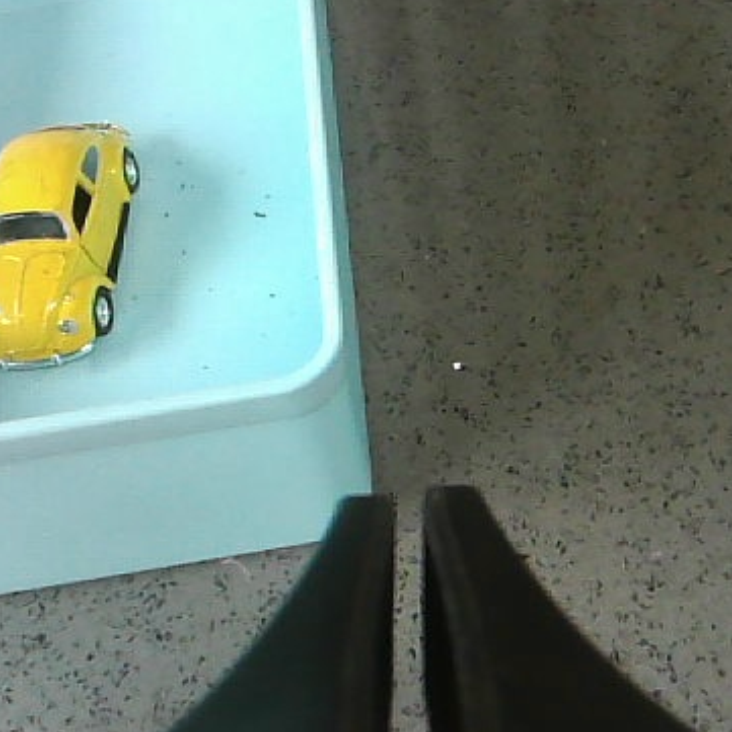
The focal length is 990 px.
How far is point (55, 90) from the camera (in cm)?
44.7
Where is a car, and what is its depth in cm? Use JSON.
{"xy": [59, 189], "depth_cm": 35.3}
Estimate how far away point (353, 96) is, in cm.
42.4
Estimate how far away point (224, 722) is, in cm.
6.9
